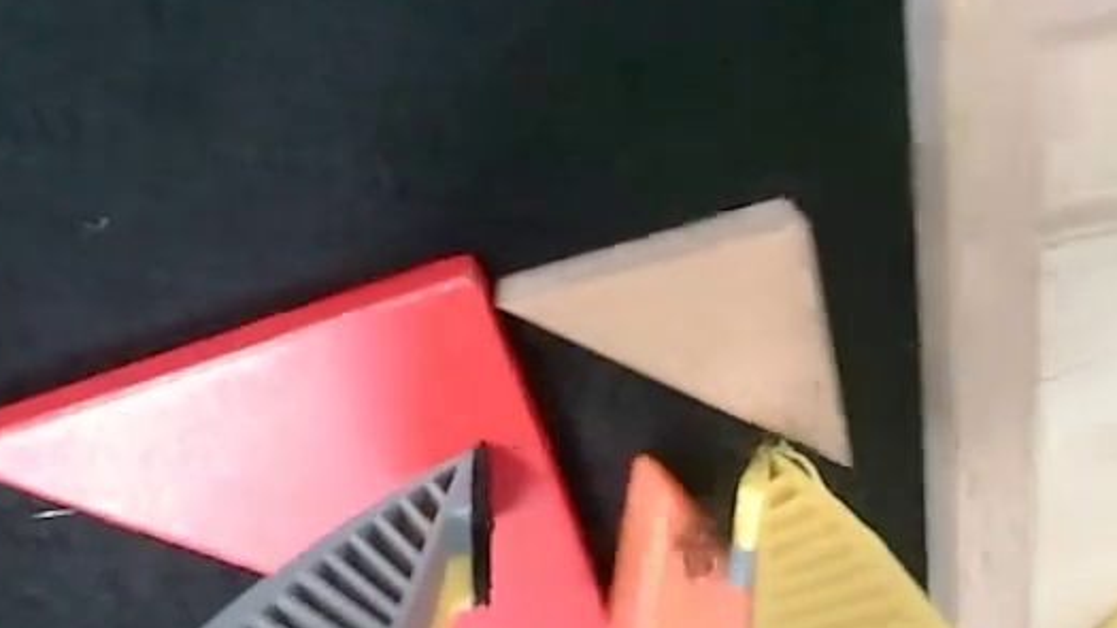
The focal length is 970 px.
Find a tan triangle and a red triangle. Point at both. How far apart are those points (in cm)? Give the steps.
Tan triangle: pixel (709, 305), depth ≈ 11.1 cm
Red triangle: pixel (232, 443), depth ≈ 11.5 cm
Gap across the image ≈ 5.8 cm
Depth gap = 11.5 − 11.1 = 0.4 cm
Distance = √(gap across the image² + depth gap²) = √(5.8² + 0.4²) = 5.8 cm
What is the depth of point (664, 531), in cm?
11.8
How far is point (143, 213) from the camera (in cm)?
10.5
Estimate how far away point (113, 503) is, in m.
0.118
